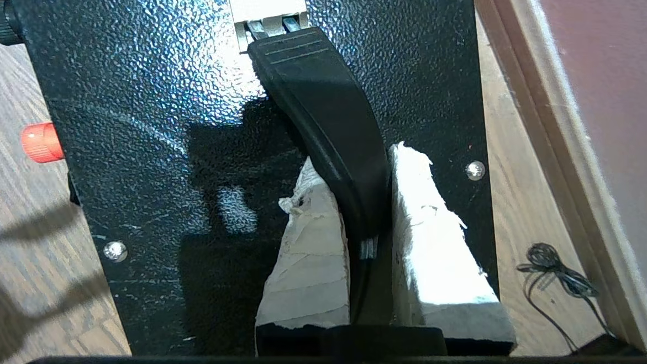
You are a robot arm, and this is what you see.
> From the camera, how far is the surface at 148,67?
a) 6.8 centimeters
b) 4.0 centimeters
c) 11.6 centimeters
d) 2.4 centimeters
c) 11.6 centimeters
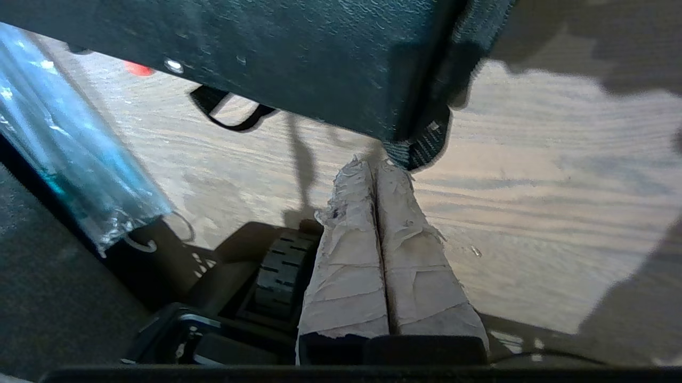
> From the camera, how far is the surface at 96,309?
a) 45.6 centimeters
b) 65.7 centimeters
b) 65.7 centimeters
